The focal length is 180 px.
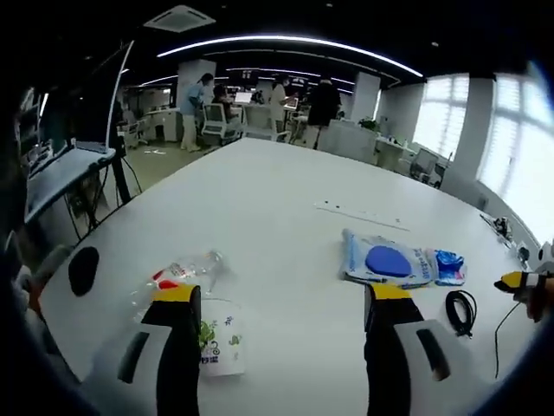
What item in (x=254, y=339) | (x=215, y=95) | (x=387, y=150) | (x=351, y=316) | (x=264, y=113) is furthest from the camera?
(x=387, y=150)

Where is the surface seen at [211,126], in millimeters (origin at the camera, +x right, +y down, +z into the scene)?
(-1133, -1275, 2551)

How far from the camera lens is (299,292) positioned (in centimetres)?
24.6

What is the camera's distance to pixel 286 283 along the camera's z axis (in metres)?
0.26

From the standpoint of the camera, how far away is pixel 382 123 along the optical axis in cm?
517.2

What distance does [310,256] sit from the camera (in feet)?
1.02

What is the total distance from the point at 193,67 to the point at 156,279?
6.17m

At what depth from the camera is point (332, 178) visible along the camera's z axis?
0.64 m

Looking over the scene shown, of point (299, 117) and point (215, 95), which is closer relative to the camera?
point (215, 95)

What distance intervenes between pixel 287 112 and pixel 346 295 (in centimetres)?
356.0

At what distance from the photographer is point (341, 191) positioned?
22.11 inches

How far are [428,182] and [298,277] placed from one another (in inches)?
117.77

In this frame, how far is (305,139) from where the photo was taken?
8.577 ft

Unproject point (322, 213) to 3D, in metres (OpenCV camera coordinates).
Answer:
(0.095, 0.017, 0.434)

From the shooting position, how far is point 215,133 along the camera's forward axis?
2560mm

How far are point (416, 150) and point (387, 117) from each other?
230.4cm

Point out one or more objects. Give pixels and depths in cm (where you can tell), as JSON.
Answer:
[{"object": "blue tissue pack", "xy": [450, 266]}, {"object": "white strip", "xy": [361, 215], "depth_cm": 45.3}, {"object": "white tabletop", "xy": [260, 208], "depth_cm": 41.6}, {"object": "small white packet", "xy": [216, 338], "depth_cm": 12.8}, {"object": "blue disc", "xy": [387, 262], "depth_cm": 29.8}, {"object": "clear plastic bottle", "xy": [177, 275]}]

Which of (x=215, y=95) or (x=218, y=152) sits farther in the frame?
(x=215, y=95)
